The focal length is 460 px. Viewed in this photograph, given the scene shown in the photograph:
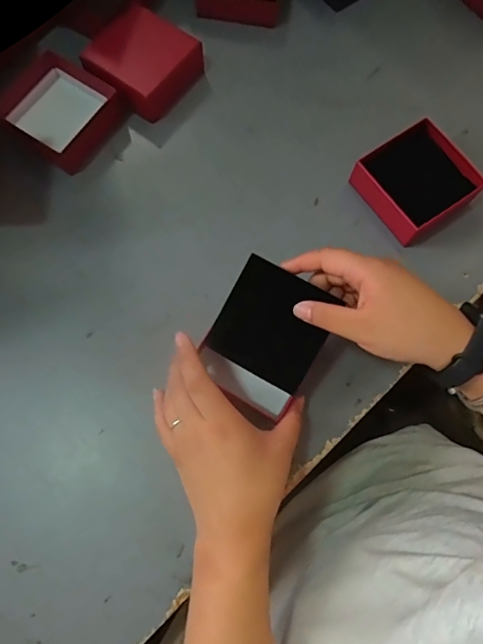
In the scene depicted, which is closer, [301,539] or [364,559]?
[364,559]

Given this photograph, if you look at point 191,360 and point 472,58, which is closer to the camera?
point 191,360

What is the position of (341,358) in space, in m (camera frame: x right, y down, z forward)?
(0.089, 0.032, 0.404)

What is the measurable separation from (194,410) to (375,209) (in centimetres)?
26.4

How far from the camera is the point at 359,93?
1.656ft

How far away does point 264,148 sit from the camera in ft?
1.566

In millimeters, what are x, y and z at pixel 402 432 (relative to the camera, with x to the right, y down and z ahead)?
(186, 128, 526)

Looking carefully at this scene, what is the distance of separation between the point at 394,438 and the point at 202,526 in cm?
27.3

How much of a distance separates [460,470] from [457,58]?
1.451 feet

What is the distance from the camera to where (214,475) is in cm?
31.7

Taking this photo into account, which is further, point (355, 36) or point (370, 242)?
point (355, 36)

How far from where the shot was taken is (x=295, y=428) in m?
0.354

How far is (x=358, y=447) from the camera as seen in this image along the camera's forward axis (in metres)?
0.504

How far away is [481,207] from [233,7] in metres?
0.333

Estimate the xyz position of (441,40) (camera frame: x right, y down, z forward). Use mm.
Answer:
(221, -310, 516)

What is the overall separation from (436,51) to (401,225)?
0.238 metres

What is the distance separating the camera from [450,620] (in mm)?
238

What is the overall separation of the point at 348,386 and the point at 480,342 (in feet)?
0.408

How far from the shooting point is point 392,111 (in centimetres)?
50.6

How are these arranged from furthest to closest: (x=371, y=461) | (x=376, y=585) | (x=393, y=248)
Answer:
(x=371, y=461), (x=393, y=248), (x=376, y=585)

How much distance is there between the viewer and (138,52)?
18.04 inches

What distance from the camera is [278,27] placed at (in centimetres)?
51.3

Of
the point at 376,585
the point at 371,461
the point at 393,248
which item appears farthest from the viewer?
the point at 371,461
